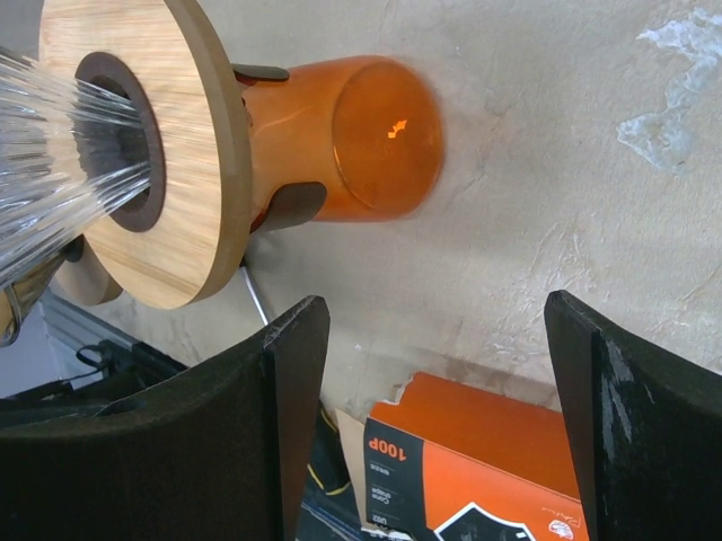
The along-axis distance from the fingertips to the round wooden collar located at <170, 262> works out to 3.8 centimetres.
Compared with the jaws, the round wooden collar located at <170, 262> is off to the left.
